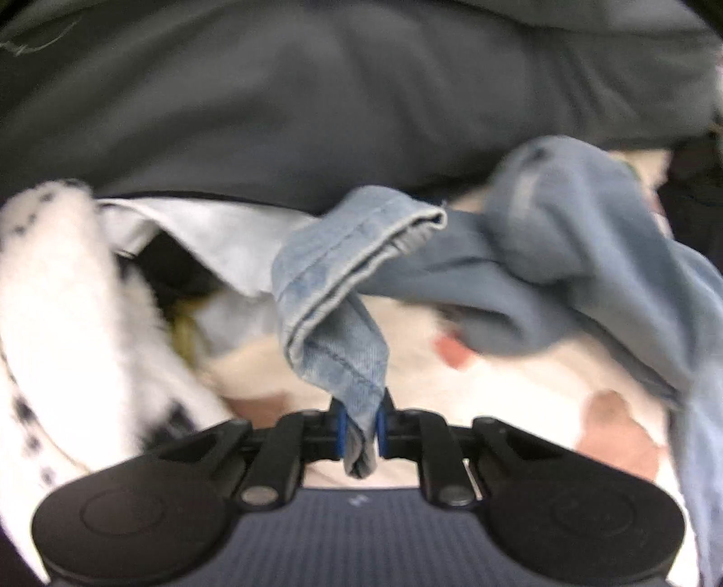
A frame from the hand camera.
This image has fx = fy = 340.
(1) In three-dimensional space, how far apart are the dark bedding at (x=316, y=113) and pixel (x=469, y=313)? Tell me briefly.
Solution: Straight-line distance, the dark bedding at (x=316, y=113) to pixel (x=469, y=313): 20.8 centimetres.
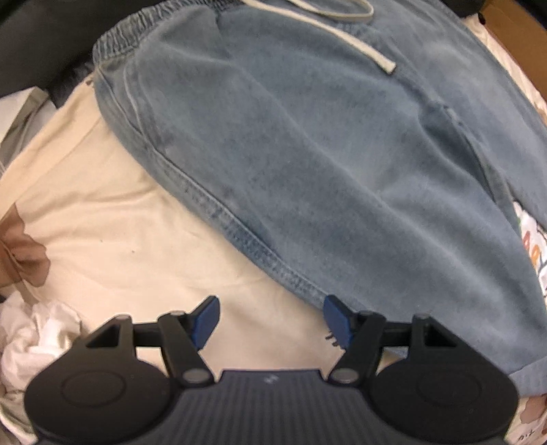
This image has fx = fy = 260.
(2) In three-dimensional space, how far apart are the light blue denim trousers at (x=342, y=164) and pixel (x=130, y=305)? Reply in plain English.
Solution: Straight-line distance, the light blue denim trousers at (x=342, y=164) to pixel (x=130, y=305): 20.4 centimetres.
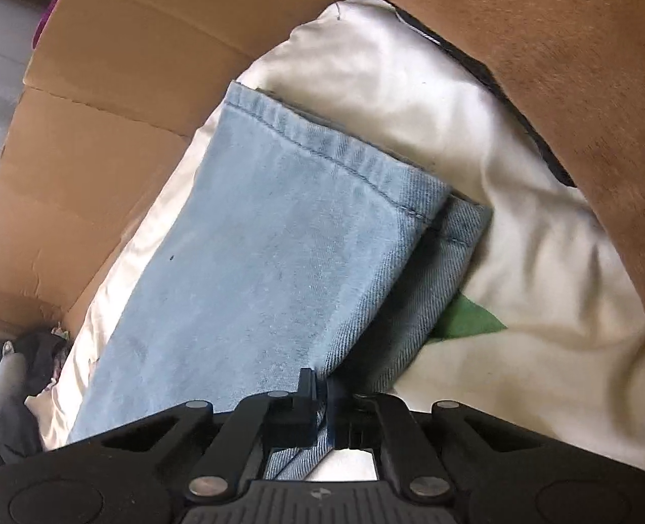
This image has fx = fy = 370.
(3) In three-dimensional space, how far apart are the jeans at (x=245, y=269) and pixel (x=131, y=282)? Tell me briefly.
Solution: Straight-line distance, the jeans at (x=245, y=269) to pixel (x=131, y=282): 22.5 centimetres.
